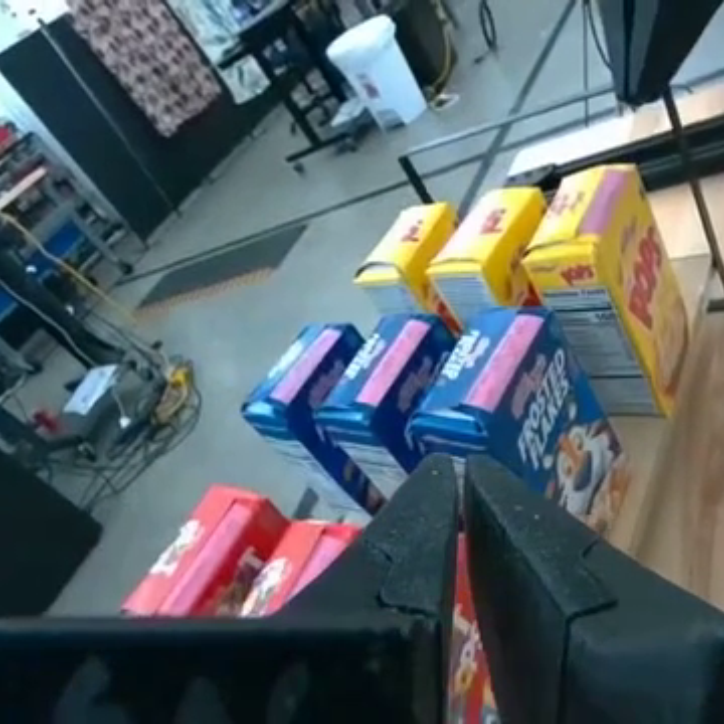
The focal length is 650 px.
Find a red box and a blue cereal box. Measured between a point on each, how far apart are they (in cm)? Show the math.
Red box: at (196, 584), depth ≈ 27.5 cm
Blue cereal box: at (387, 379), depth ≈ 30.9 cm
Offset in the image plane ≈ 11.8 cm
Depth offset = 30.9 - 27.5 = 3.4 cm
Total distance = sqrt(offset in the image plane^2 + depth offset^2) = sqrt(11.8^2 + 3.4^2) = 12.3 cm
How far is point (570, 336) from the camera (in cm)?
35.0
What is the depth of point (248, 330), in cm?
309.8
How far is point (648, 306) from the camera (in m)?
0.341
